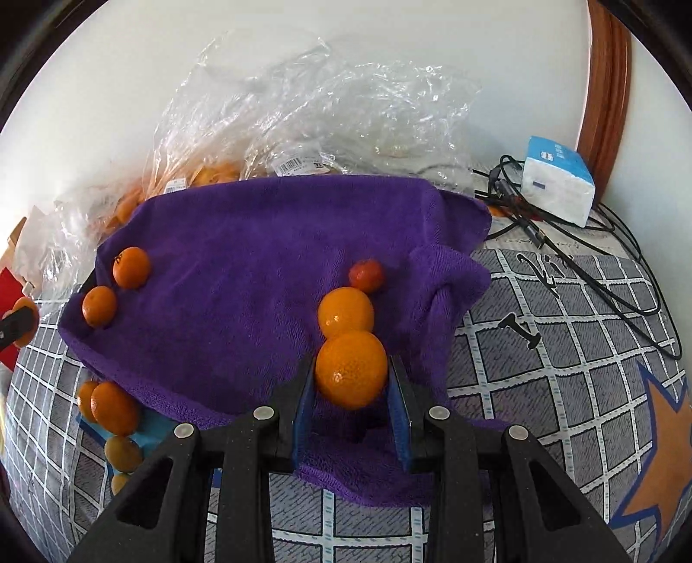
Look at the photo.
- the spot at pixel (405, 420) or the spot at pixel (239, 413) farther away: The spot at pixel (239, 413).
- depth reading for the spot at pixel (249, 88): 24.2 cm.
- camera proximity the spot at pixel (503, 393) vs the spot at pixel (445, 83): The spot at pixel (503, 393).
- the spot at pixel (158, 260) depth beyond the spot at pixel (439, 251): 8.2 cm.
